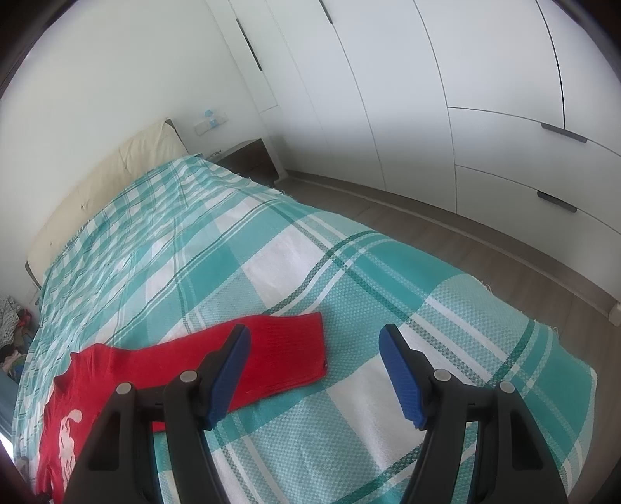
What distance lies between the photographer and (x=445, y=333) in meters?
0.143

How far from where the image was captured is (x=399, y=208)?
1.105 metres

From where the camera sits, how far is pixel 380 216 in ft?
3.655

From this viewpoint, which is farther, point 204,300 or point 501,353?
point 204,300

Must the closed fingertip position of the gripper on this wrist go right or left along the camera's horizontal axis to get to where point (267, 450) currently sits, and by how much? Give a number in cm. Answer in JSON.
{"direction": "left", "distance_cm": 3.3}

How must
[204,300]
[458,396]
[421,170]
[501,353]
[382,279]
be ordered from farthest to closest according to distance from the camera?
[421,170]
[204,300]
[382,279]
[501,353]
[458,396]

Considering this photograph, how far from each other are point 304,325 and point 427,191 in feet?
3.037

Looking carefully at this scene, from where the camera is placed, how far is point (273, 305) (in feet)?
0.741

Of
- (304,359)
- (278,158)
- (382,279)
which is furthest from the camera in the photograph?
(278,158)

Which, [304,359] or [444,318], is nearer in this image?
[444,318]

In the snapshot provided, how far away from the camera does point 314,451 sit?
0.120 metres

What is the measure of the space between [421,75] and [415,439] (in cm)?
90.2

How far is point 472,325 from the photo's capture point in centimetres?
13.6

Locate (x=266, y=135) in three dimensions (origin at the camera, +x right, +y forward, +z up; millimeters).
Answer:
(-394, 1745, 1096)

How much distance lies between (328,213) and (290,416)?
9.01 inches

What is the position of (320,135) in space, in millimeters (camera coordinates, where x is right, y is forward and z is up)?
(38, 1235, 766)

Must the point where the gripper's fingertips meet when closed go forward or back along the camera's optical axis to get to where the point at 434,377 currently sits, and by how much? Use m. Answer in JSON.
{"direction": "back", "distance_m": 0.057}

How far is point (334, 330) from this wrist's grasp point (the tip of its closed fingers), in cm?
6.3

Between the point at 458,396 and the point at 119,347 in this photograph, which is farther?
the point at 119,347

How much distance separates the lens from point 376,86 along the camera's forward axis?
28.15 inches

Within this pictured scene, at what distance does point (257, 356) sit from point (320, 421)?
7.6 centimetres

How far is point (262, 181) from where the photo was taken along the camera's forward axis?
1588 millimetres

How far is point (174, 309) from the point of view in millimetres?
279

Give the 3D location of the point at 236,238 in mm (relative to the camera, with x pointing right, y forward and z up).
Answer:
(-106, 316, 39)

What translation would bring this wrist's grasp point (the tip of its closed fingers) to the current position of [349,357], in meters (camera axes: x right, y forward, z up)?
(0.026, 0.038, -0.031)

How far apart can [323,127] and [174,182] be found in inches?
34.36

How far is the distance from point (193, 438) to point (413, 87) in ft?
3.111
